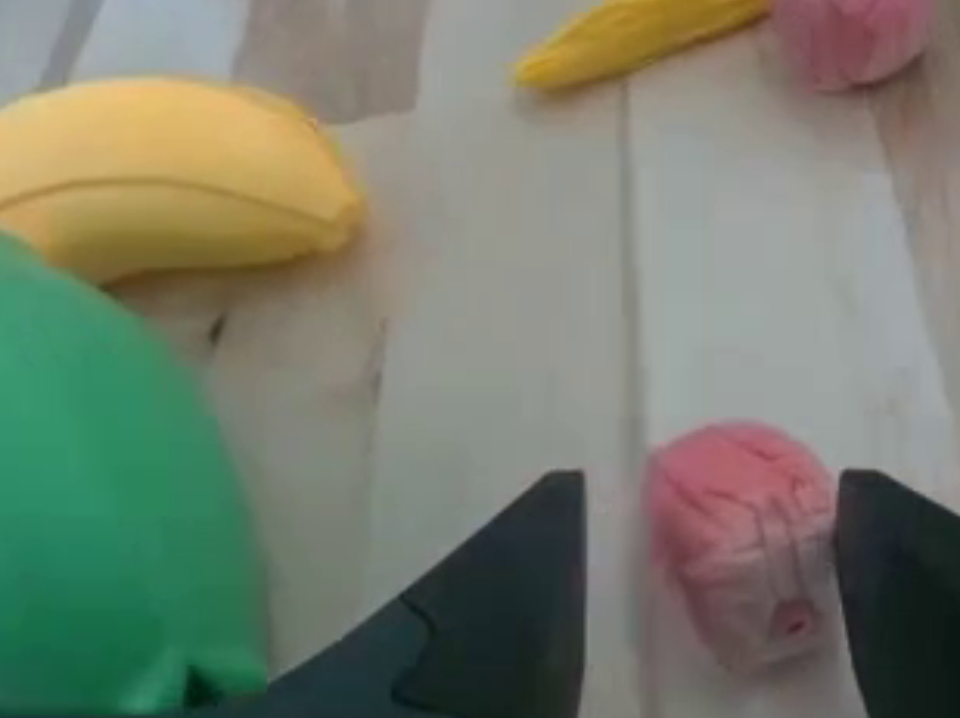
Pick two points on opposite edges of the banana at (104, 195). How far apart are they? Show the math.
Actual span ≈ 3.4 cm
Endpoints: (89, 82), (116, 279)
Apparent span = sqrt((116 - 89)^2 + (279 - 82)^2) = 199 px
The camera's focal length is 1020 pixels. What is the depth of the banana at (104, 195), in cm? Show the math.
Depth = focal length * actual span / apparent span = 1020 * 3.4 / 199 = 17.4 cm
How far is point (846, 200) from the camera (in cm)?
16.9
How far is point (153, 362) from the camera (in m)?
0.145
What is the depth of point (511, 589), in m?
0.076
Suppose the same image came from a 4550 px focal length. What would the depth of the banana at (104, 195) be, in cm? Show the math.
Depth = focal length * actual span / apparent span = 4550 * 3.4 / 199 = 77.7 cm
